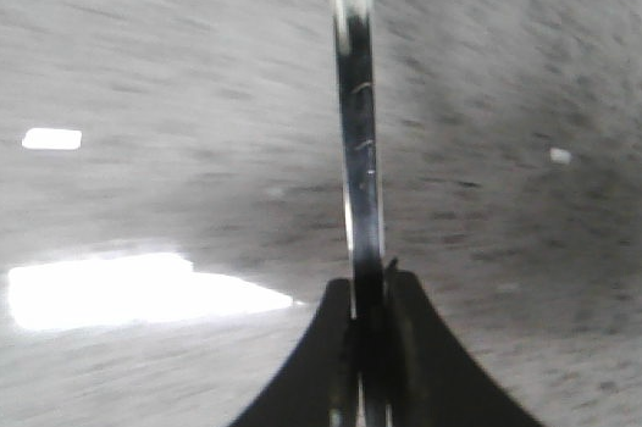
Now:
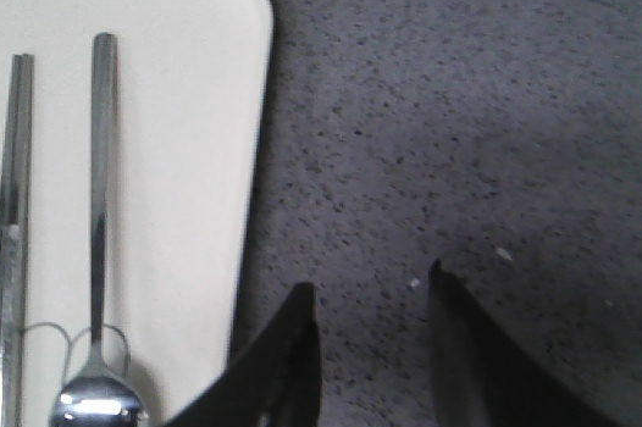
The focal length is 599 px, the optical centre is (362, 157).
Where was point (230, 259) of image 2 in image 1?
out of view
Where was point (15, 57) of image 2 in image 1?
out of view
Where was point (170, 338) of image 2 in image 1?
out of view
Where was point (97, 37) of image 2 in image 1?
out of view
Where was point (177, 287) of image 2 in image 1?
out of view
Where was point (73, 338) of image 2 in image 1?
out of view
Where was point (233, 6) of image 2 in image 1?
out of view
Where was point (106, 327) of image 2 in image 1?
out of view
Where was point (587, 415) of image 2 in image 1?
on the gripper
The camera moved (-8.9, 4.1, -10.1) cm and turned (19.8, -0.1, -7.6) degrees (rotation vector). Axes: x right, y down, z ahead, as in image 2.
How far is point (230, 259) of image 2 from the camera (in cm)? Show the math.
Same point in image 1: out of view, so can't triangulate
Estimated depth ≈ 23.2 cm
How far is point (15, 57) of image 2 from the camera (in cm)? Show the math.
Same point in image 1: out of view, so can't triangulate
Estimated depth ≈ 26.0 cm
